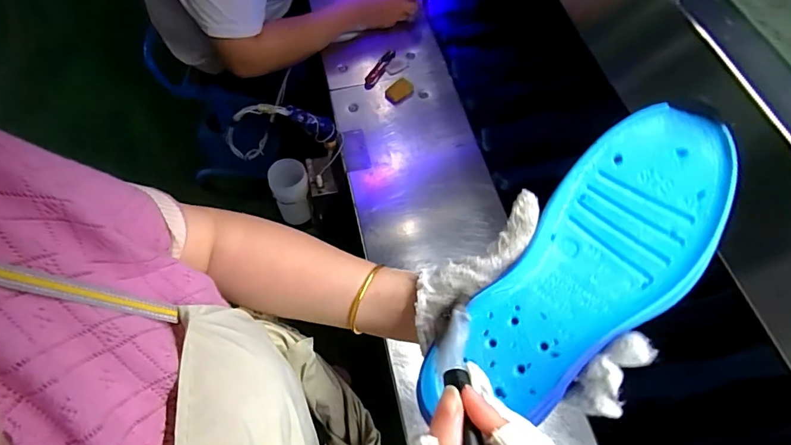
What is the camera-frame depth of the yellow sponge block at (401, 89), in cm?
87.3
